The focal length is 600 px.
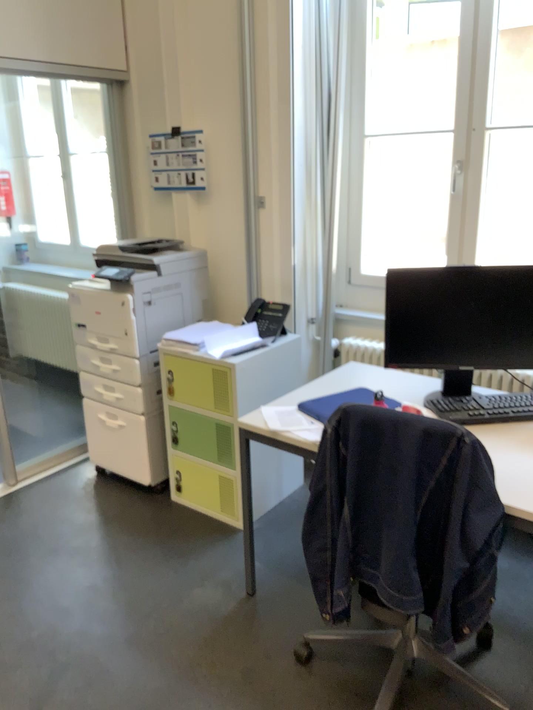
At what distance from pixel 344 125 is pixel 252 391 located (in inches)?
58.4

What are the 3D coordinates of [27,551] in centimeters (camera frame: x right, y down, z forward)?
(-103, 89, 260)

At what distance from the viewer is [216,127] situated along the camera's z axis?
299 centimetres

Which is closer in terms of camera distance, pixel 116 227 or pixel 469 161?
pixel 469 161

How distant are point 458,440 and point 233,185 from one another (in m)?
1.95

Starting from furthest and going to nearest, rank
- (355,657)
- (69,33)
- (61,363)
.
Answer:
(61,363) → (69,33) → (355,657)

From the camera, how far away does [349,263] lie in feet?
10.7

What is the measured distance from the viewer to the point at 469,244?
281cm

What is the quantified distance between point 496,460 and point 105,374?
1.91m

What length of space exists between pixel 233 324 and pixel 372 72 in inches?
60.1

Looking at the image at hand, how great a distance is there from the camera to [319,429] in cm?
200

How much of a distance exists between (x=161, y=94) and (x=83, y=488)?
212cm

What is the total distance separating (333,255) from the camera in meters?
3.21

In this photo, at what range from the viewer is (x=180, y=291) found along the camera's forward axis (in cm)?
298

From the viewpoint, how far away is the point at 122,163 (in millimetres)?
3549

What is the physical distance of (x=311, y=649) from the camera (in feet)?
6.59

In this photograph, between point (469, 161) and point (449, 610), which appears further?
point (469, 161)

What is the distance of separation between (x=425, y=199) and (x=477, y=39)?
0.72 metres

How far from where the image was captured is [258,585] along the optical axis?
7.70 ft

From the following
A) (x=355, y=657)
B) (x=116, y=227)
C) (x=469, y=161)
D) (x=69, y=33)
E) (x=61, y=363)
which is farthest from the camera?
(x=61, y=363)

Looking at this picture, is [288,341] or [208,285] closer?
[288,341]

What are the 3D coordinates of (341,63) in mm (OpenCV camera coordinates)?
(381, -1420, 2990)

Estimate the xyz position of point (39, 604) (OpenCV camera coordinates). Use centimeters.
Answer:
(-86, 98, 228)
